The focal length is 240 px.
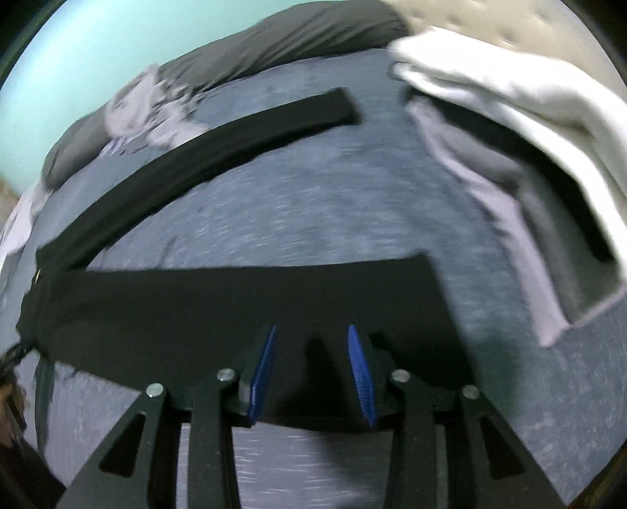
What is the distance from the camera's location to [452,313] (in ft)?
0.484

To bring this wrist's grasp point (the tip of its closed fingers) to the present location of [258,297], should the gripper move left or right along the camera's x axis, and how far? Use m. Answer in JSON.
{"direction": "left", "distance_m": 0.044}

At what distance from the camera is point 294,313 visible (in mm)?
174

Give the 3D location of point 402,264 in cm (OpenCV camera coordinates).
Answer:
(6.9, -0.3, 17.7)

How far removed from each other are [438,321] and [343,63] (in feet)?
2.347

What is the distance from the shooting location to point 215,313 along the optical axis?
0.187 m

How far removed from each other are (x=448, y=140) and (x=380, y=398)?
0.239m

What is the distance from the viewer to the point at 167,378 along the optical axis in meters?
0.163

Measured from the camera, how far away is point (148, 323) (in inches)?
7.67

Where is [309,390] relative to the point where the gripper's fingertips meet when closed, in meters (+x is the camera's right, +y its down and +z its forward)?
(-0.003, 0.041, 0.012)

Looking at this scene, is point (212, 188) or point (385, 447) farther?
point (212, 188)

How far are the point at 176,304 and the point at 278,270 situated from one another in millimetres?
105

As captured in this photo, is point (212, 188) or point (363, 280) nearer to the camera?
point (363, 280)

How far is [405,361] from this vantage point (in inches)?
5.41

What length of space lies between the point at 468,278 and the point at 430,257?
36 mm

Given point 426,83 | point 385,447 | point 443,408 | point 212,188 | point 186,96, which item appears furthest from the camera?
point 186,96

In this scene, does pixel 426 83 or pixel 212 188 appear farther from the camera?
pixel 212 188

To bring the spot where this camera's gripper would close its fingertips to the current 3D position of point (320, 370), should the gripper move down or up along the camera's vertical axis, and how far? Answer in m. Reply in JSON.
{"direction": "down", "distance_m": 0.029}

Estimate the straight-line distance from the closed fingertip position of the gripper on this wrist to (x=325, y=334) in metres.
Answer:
0.033

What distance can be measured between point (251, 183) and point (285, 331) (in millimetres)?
197

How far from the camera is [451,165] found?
0.201 meters

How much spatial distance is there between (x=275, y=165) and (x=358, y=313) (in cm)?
22.1

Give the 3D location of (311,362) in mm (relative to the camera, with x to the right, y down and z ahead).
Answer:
(-1, 62, 151)

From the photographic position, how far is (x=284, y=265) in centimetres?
20.8

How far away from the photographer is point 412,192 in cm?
21.1

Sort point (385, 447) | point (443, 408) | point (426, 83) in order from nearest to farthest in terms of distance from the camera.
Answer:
point (443, 408)
point (385, 447)
point (426, 83)

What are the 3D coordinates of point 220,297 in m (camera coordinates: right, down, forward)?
(-0.079, 0.024, 0.195)
